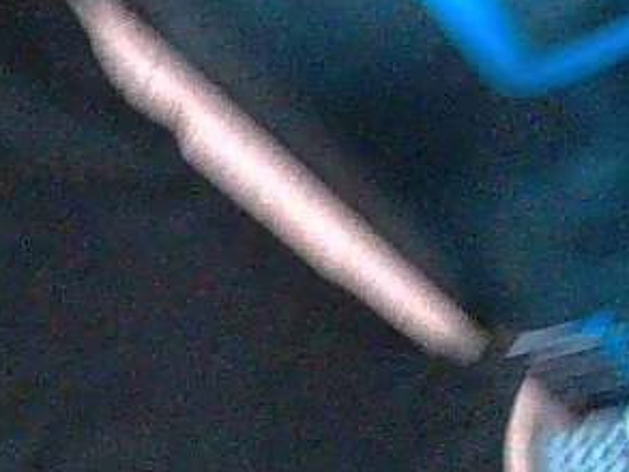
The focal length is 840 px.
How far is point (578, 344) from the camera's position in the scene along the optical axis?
716mm

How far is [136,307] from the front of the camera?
0.395m

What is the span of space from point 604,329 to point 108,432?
1.518 ft

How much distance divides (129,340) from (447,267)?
12.35 inches

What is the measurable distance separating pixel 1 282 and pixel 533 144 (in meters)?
0.334

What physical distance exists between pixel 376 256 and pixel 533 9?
0.700ft

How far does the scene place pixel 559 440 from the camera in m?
0.720

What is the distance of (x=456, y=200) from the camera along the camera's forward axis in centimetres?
57.8

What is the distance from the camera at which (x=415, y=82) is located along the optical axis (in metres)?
0.496

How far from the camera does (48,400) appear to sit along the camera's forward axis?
13.24 inches

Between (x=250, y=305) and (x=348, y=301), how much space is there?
10.6 cm

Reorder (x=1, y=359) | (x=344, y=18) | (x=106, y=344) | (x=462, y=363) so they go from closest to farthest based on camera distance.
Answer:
(x=1, y=359)
(x=106, y=344)
(x=344, y=18)
(x=462, y=363)

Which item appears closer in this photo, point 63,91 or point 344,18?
point 63,91

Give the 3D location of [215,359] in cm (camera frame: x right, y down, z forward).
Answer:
(-5.2, 6.5, 43.2)

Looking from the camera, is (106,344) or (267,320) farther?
(267,320)

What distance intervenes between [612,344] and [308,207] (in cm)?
31.0

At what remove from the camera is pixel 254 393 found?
1.476 ft

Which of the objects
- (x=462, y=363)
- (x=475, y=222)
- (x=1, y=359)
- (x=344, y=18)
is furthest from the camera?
(x=462, y=363)

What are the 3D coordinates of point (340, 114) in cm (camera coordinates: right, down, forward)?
(1.4, -7.2, 51.8)

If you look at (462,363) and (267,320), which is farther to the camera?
(462,363)

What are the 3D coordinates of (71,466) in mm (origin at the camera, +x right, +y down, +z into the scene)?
(-102, 97, 335)

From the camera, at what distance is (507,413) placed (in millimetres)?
696

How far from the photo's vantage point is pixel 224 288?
45.7cm
